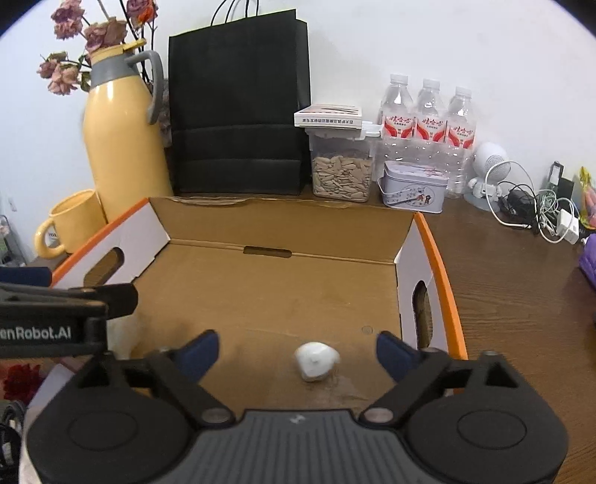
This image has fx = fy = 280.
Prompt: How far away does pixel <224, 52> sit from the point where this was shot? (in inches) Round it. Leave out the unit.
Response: 14

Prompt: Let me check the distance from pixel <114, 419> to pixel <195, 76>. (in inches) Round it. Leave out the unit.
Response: 20

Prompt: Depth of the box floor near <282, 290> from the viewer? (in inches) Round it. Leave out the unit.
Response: 11

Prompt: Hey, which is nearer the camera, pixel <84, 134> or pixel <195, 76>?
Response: pixel <84, 134>

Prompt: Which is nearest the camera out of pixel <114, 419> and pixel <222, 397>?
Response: pixel <114, 419>

